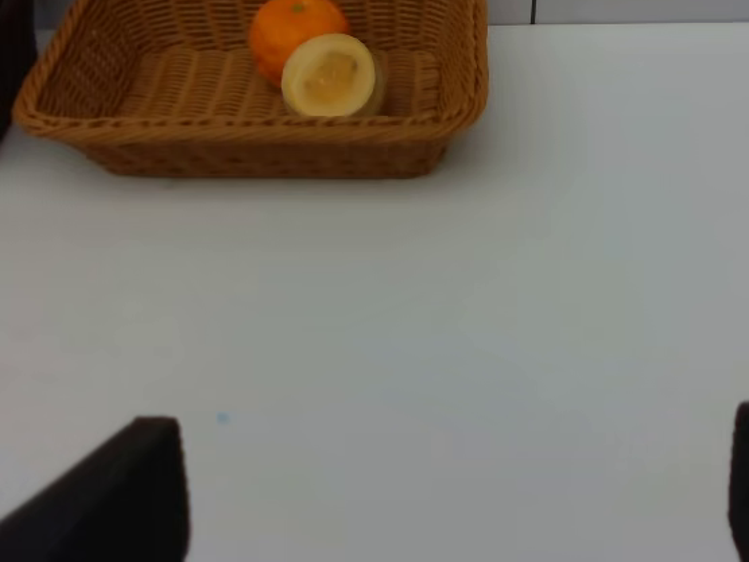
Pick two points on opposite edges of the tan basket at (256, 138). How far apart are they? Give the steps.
Real span ≈ 28.7 cm
Edges: (30, 71), (488, 71)
Span in pixels = 488 − 30 = 458 px
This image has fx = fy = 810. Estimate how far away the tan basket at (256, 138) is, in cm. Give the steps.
Depth = focal length × real span / span in pixels = 810 × 28.7 / 458 = 50.8 cm
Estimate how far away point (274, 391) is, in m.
0.421
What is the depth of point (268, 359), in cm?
43.6
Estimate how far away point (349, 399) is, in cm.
41.6
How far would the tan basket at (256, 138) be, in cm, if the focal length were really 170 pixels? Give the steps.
Depth = focal length × real span / span in pixels = 170 × 28.7 / 458 = 10.7 cm
